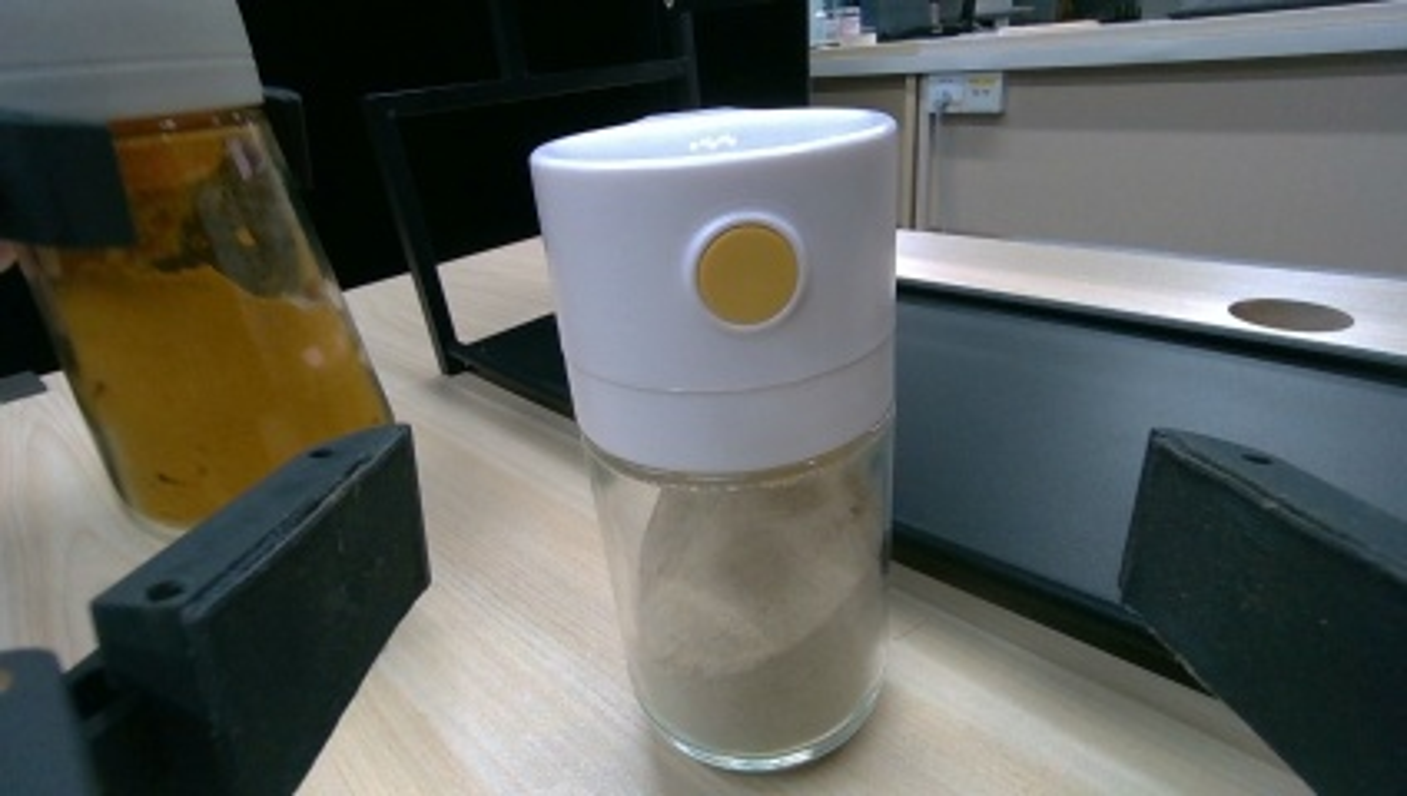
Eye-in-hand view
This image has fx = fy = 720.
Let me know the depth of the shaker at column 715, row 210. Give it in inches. 4 in
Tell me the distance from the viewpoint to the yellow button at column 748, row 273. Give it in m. 0.11 m
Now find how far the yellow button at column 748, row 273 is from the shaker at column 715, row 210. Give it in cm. 1 cm
